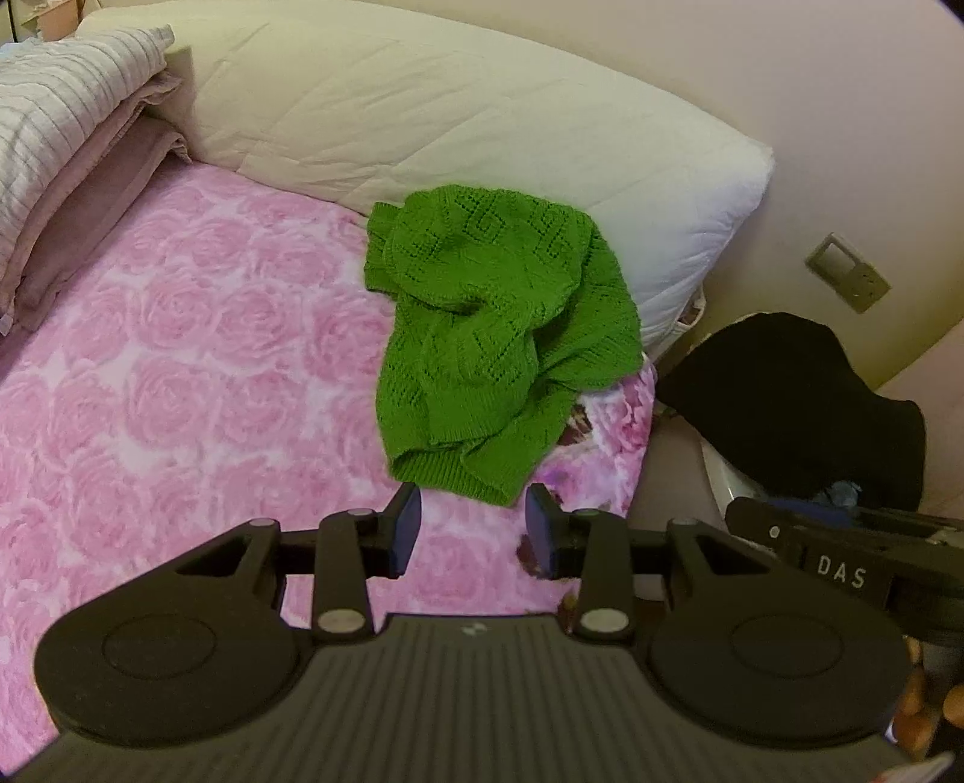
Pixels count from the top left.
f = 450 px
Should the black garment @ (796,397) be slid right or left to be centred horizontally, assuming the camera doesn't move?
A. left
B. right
A
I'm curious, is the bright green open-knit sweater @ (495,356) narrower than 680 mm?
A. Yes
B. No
A
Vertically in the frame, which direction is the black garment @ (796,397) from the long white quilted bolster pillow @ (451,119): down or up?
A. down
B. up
A
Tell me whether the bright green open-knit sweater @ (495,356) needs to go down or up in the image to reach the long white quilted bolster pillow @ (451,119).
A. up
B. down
A
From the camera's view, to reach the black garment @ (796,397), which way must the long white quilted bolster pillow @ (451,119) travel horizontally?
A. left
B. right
B
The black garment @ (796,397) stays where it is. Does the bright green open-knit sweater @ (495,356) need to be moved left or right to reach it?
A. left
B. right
B
